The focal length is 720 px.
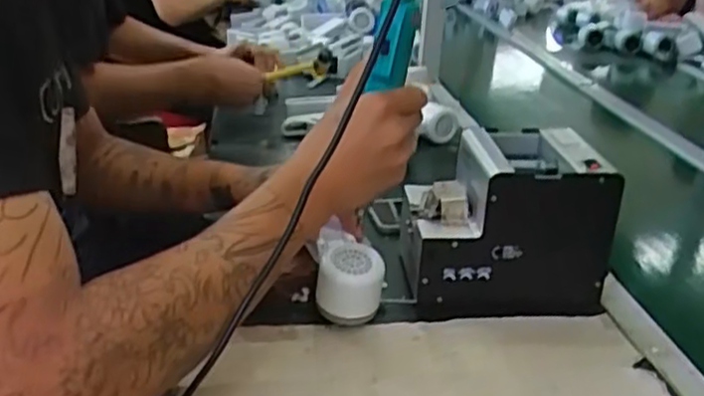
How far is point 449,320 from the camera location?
0.667 m

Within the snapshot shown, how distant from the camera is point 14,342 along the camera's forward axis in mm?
424

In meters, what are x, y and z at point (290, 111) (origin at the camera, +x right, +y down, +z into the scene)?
(-0.093, -0.130, 1.093)

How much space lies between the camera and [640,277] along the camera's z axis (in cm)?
231.8

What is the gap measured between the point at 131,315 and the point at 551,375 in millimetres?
343

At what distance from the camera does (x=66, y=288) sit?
455 millimetres

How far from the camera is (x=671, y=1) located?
88.41 inches

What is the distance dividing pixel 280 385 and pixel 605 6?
1.633m

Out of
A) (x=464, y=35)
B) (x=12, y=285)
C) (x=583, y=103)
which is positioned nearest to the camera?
(x=12, y=285)

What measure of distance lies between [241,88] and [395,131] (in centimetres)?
57.9

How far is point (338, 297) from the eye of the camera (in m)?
0.628

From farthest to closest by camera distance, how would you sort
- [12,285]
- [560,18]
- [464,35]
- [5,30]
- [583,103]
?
[583,103], [464,35], [560,18], [5,30], [12,285]

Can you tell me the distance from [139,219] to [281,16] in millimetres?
623

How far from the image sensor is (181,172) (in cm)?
76.9

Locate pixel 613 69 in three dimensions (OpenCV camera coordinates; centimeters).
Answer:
(64.1, -31.6, 177.1)

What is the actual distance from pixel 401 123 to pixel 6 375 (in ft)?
1.083

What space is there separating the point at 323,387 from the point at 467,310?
180 millimetres

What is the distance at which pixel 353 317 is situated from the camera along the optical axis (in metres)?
0.640

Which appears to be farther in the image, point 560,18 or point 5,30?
point 560,18

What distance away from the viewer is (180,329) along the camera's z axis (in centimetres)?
47.6

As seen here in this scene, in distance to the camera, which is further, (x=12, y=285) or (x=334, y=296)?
(x=334, y=296)

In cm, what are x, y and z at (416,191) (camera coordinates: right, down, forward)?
(6.6, -0.7, 74.7)

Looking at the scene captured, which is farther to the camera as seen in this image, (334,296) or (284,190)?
(334,296)
